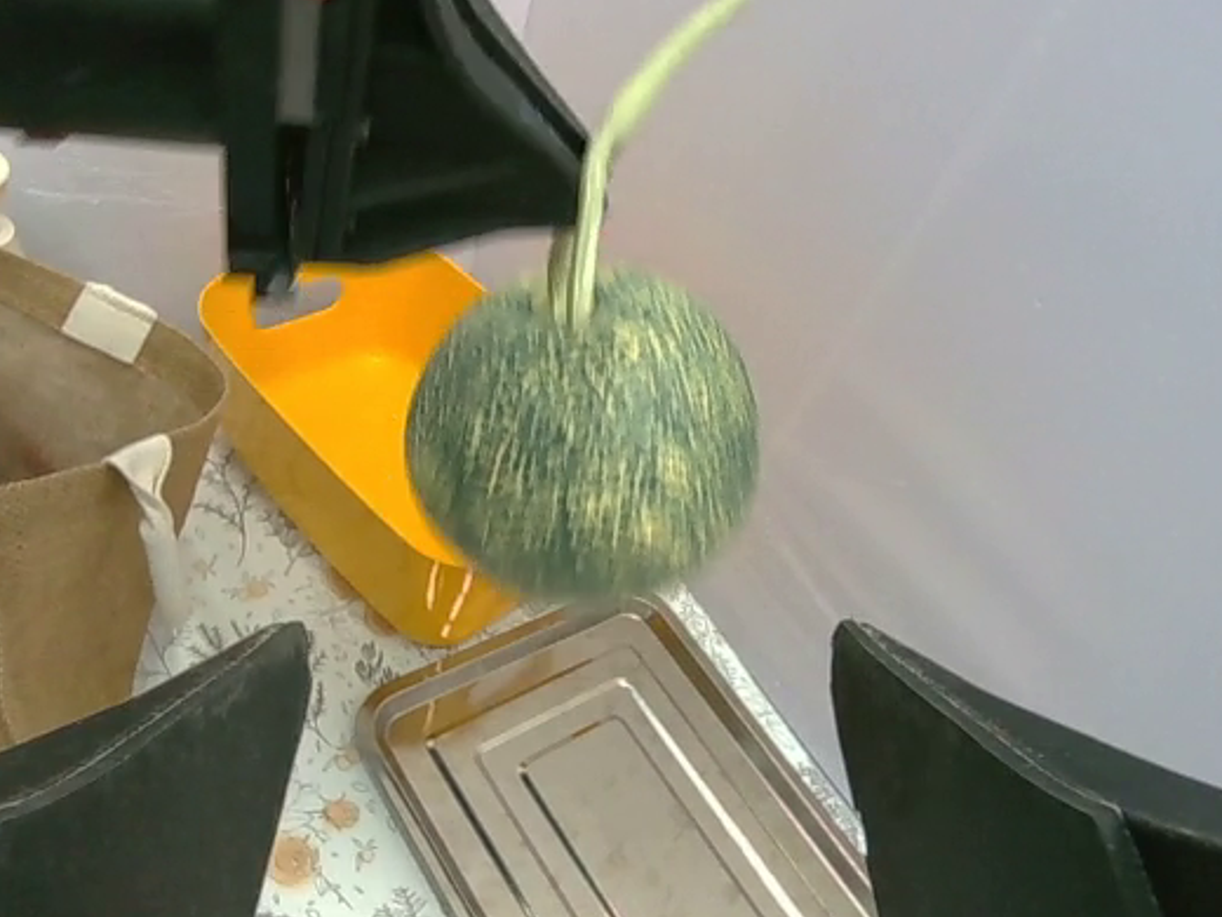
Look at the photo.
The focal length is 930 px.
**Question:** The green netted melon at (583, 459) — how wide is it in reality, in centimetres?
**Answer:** about 11.1 centimeters

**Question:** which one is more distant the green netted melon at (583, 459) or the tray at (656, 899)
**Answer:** the tray

